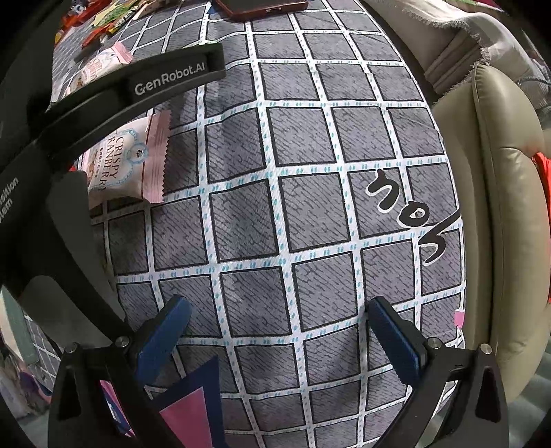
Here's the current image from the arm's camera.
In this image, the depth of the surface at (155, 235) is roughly 14 cm.
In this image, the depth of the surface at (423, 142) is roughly 14 cm.
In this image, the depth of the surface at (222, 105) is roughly 14 cm.
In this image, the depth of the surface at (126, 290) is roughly 14 cm.
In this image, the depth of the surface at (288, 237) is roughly 14 cm.
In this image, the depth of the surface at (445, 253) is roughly 14 cm.
